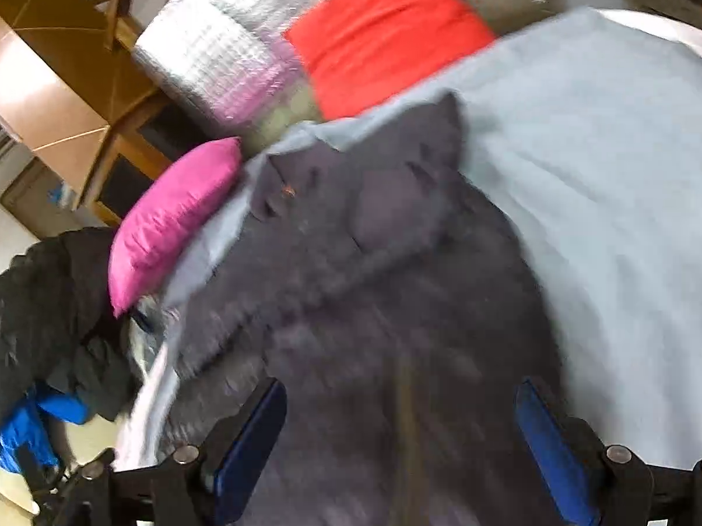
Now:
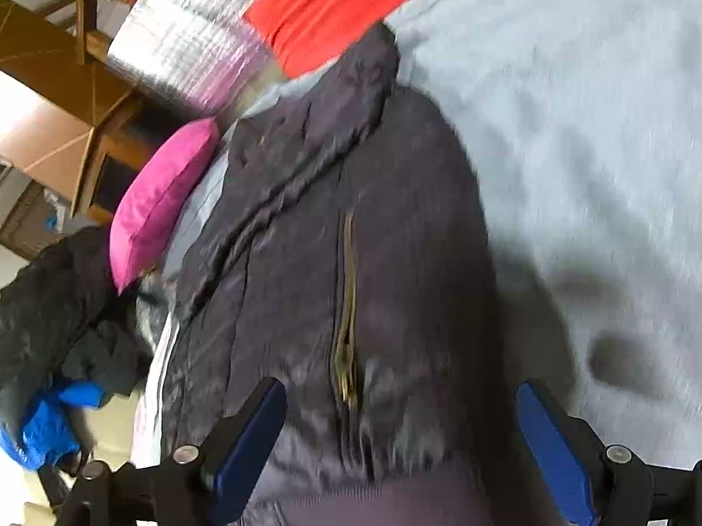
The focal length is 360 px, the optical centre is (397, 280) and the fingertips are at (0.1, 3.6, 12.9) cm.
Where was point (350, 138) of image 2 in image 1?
[411, 254]
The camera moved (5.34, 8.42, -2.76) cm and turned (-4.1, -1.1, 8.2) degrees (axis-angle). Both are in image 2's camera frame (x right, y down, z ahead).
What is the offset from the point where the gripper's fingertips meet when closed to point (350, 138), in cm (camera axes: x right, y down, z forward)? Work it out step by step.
Same point in image 1: (411, 254)
Lens distortion: too large to triangulate
Depth by eye ~ 31.7 cm
Right of the camera ~ -4.5 cm
Down from the camera ~ -13.3 cm
Offset = (right, down, depth) - fingertips = (-4.5, -13.3, 31.7) - (0.1, 3.6, 12.9) = (-4.6, -16.9, 18.8) cm
Would the fingertips close on that exact spot? no
